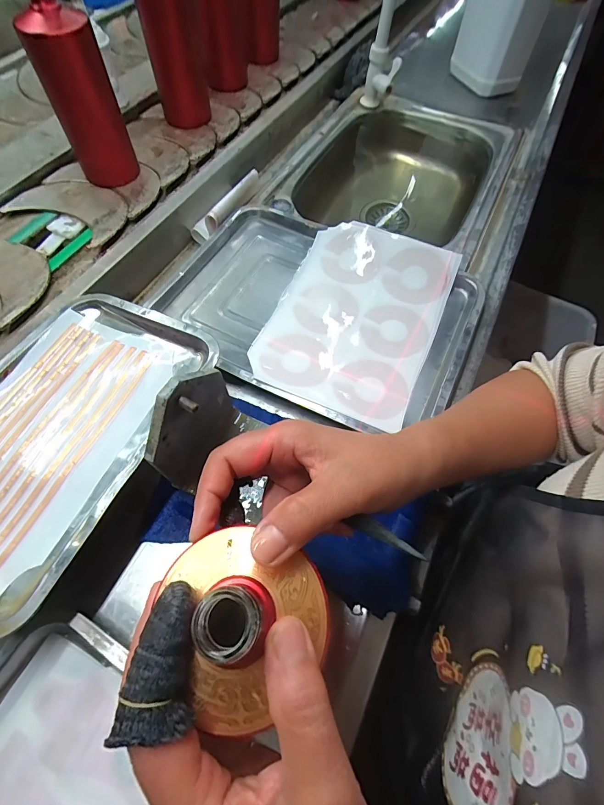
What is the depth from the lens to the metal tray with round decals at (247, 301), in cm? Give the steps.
Edges: (163, 292), (457, 386)
Actual size parallel to the image plane ≈ 39.4 cm
Size in pixels = √((457 - 163)² + (386 - 292)²) = 309 px
Focal length ≈ 360 px
Distance from the camera = focal length × actual size / size in pixels = 360 × 39.4 / 309 = 45.9 cm
